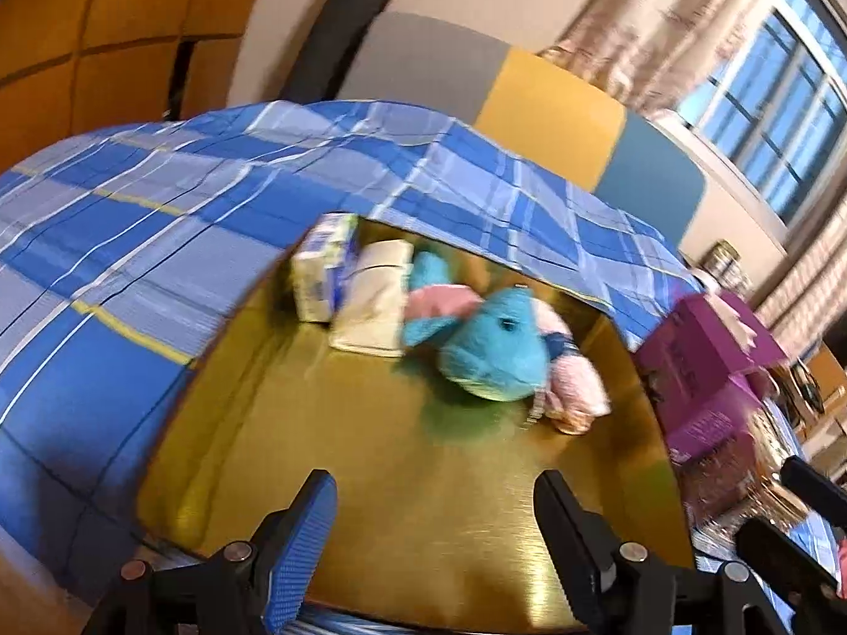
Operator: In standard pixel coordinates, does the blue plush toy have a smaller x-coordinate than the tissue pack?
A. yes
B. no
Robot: B
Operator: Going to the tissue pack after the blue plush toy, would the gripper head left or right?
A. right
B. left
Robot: B
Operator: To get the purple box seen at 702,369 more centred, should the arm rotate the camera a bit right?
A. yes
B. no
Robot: A
